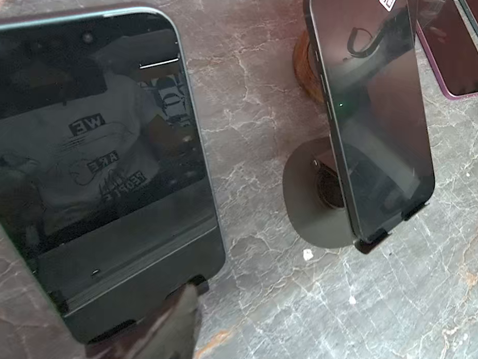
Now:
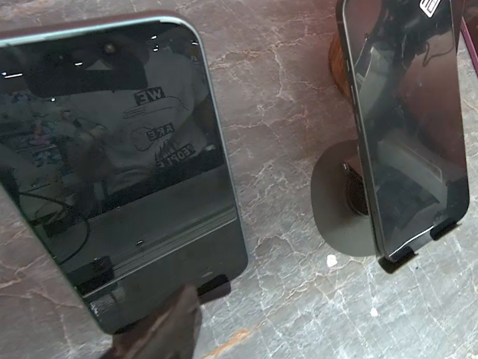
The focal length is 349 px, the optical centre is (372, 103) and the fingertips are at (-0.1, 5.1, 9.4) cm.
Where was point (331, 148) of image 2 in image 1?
[301, 147]
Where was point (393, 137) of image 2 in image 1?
[362, 124]
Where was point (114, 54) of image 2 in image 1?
[94, 44]
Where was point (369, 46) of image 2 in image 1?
[334, 39]
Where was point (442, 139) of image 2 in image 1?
[407, 125]
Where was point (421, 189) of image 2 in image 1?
[389, 176]
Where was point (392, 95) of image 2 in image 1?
[359, 85]
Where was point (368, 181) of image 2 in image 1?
[341, 166]
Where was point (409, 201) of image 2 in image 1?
[380, 184]
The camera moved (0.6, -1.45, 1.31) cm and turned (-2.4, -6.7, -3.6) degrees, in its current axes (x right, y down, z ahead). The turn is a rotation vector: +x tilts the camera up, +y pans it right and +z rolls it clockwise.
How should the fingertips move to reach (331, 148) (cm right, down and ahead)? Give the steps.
In image 1: (301, 147)
Lens distortion: small
With the camera's turn undone = (301, 147) rotated by (2.4, 6.7, 3.6) degrees = (341, 128)
Parallax in y = 128 - 148 = -20 px
Pixels from centre = 128 - 103 = 25 px
Depth = (focal length * move down - pixels from centre * move ahead) / parallax = (349 * (-1.45) - 25 * 1.31) / (-20) = (-506.05 - 32.75) / (-20) = -538.8 / (-20) = 26.9 cm
Right of the camera ≈ -3.1 cm
Down from the camera ≈ 3.3 cm
From the fingertips = (right, down, depth) - fingertips = (-3.1, 3.3, 26.9) - (-0.1, 5.1, 9.4) = (-3.0, -1.8, 17.5) cm
Would the fingertips close on that exact spot? no
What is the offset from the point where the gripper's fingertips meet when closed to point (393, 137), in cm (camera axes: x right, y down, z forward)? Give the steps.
In image 1: (362, 124)
Lens distortion: small
With the camera's turn undone = (362, 124) rotated by (2.4, 6.7, 3.6) degrees = (402, 110)
Parallax in y = 110 - 137 = -27 px
Pixels from centre = 110 - 103 = 7 px
Depth = (focal length * move down - pixels from centre * move ahead) / parallax = (349 * (-1.45) - 7 * 1.31) / (-27) = (-506.05 - 9.17) / (-27) = -515.22 / (-27) = 19.1 cm
Right of the camera = (x - centre x) * depth / focal length = (393 - 372) * 19.1 / 349 = 1.1 cm
Down from the camera = (y - centre y) * depth / focal length = (137 - 103) * 19.1 / 349 = 1.9 cm
From the fingertips = (right, down, depth) - fingertips = (1.1, 1.9, 19.1) - (-0.1, 5.1, 9.4) = (1.2, -3.2, 9.7) cm
Would the fingertips close on that exact spot? no
